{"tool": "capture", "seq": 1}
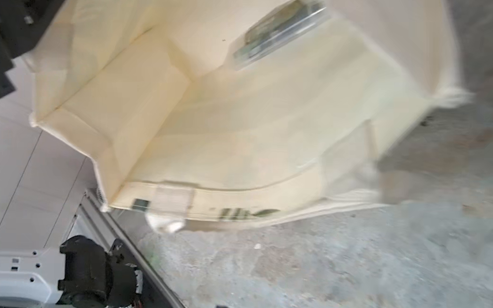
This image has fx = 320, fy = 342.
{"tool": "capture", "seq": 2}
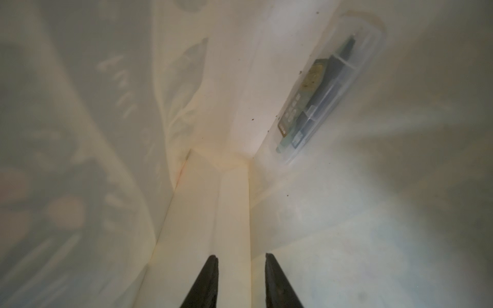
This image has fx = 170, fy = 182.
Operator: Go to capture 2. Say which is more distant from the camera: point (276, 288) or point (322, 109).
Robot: point (322, 109)
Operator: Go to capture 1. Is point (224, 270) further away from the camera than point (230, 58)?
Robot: yes
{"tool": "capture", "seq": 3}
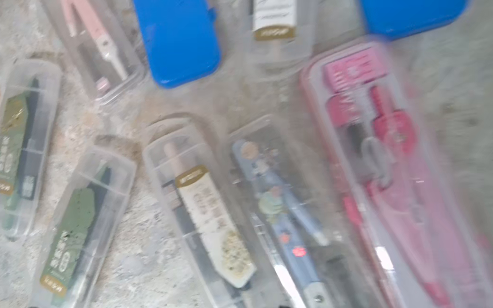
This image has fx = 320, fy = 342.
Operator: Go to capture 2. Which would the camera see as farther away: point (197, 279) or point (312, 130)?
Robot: point (312, 130)
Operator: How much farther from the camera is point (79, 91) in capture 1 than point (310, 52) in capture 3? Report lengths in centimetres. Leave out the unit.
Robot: 6
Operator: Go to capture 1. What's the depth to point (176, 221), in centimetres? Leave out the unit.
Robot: 25
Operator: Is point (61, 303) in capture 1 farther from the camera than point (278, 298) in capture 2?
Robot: yes
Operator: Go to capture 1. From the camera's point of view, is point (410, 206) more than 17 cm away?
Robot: yes
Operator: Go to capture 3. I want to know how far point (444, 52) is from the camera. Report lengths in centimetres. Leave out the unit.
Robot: 23
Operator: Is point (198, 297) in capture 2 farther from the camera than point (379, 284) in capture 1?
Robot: no
